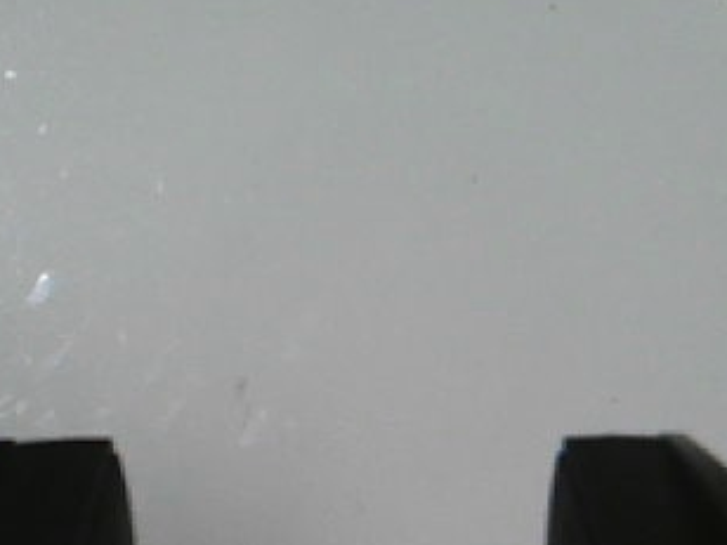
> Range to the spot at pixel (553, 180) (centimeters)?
37.8 cm
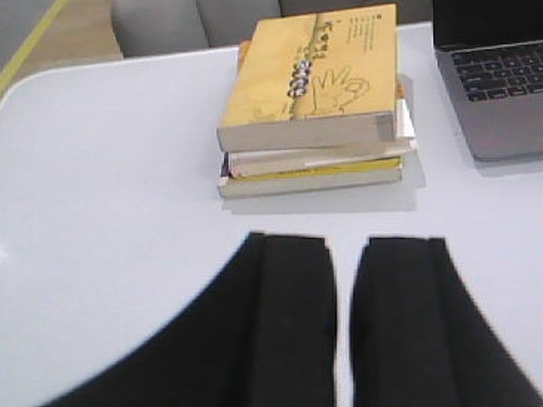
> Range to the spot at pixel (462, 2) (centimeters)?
73.0 cm
